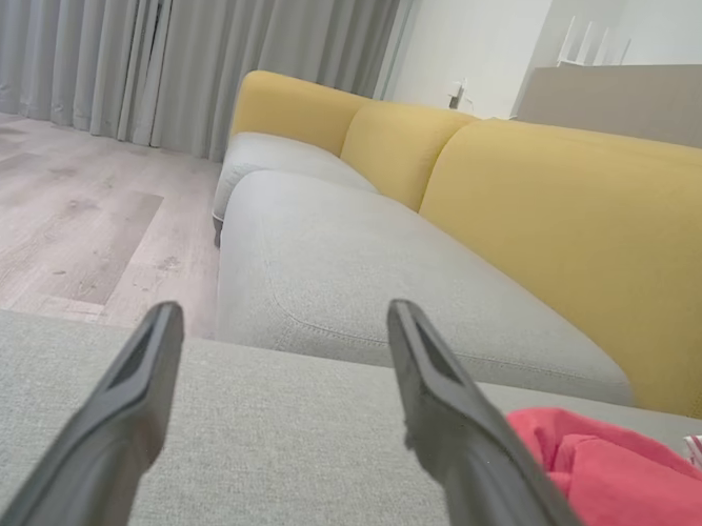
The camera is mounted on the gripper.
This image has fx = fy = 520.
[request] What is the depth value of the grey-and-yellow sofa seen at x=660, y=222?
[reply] about 0.87 m
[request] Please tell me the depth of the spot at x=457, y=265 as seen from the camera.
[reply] about 0.98 m
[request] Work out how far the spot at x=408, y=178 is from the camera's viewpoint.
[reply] about 1.82 m
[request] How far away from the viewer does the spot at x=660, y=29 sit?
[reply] about 1.73 m
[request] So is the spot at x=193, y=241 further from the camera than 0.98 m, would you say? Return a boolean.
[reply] true
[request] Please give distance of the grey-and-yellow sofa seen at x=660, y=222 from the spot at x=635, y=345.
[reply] about 0.20 m
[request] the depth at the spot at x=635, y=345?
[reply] about 0.84 m
